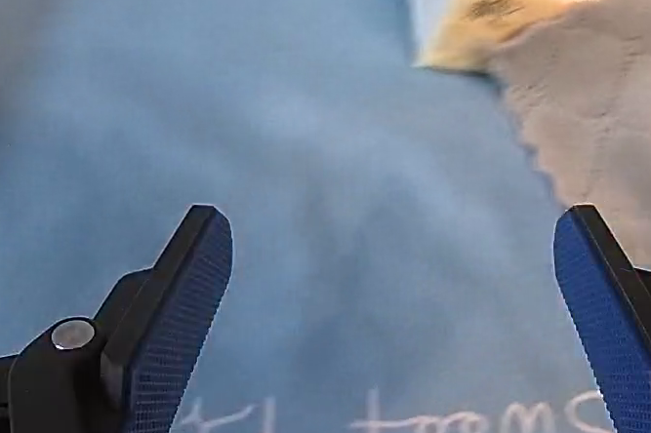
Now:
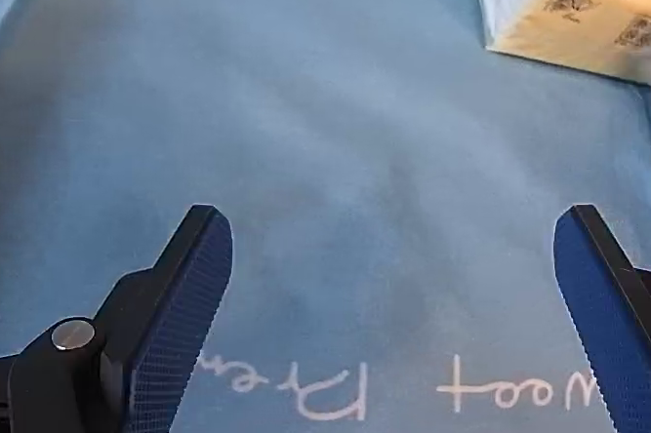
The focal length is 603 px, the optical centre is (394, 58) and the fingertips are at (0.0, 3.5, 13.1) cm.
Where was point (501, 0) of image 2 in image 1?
[427, 12]
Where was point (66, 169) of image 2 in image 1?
out of view
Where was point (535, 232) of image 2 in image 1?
[466, 253]
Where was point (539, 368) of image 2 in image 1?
[469, 400]
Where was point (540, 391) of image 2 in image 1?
[470, 425]
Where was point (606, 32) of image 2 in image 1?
[538, 35]
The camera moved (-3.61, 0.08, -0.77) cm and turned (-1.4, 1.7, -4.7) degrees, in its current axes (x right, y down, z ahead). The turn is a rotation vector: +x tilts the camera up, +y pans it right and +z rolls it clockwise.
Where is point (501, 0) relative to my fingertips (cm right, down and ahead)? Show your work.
In image 1: (427, 12)
Lens distortion: small
Corrected for the turn = (427, 12) rotated by (1.4, -1.7, 4.7) degrees = (413, -1)
Parallax in x = 413 - 501 = -88 px
Pixels from centre = 413 - 394 = 19 px
Depth = (focal length · move right - pixels from centre · move ahead) / parallax = (603 · (-3.61) - 19 · (-0.77)) / (-88) = (-2176.83 - (-14.63)) / (-88) = -2162.2 / (-88) = 24.6 cm
Right of the camera = (x - centre x) · depth / focal length = (501 - 394) · 24.6 / 603 = 4.4 cm
Down from the camera = (y - centre y) · depth / focal length = (0 - 58) · 24.6 / 603 = -2.4 cm
Offset = (right, down, depth) - fingertips = (4.4, -2.4, 24.6) - (0.0, 3.5, 13.1) = (4.4, -5.9, 11.5) cm
Would closing now pinch that exact spot? no
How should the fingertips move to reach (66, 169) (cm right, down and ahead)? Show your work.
In image 1: out of view, so can't triangulate
Depth by eye ≈ 15.1 cm
Right of the camera ≈ -9.3 cm
Down from the camera ≈ 3.1 cm
Offset = (right, down, depth) - fingertips = (-9.3, 3.1, 15.1) - (0.0, 3.5, 13.1) = (-9.3, -0.4, 2.0) cm
Would closing now pinch that exact spot? no
